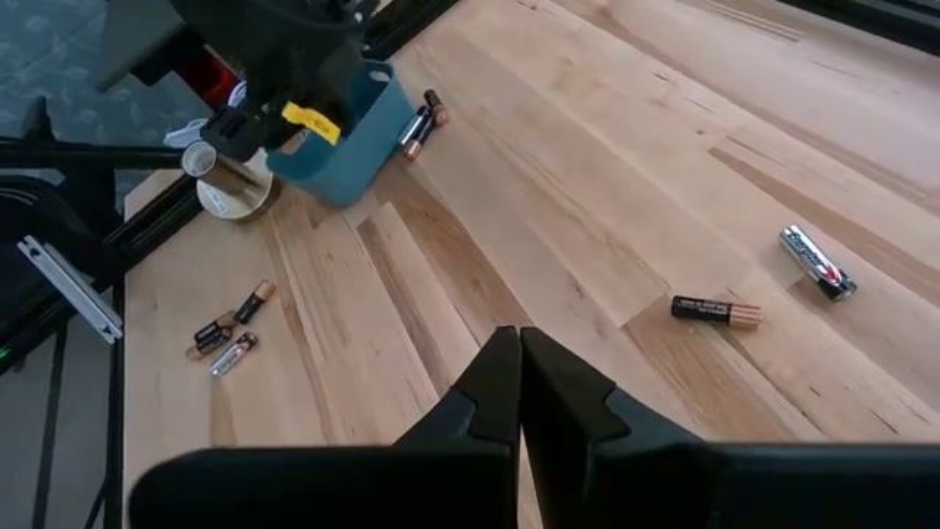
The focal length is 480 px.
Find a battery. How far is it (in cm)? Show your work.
Position in the image: (837, 285)
Endpoints: (787, 228), (847, 297)
Size in pixels = √((847 − 787)² + (297 − 228)²) = 91 px
Real size ≈ 5.1 cm
Depth = focal length × real size ÷ size in pixels = 480 × 5.1 ÷ 91 = 26.9 cm
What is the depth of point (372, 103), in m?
0.475
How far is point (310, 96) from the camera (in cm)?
37.7
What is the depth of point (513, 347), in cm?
9.1
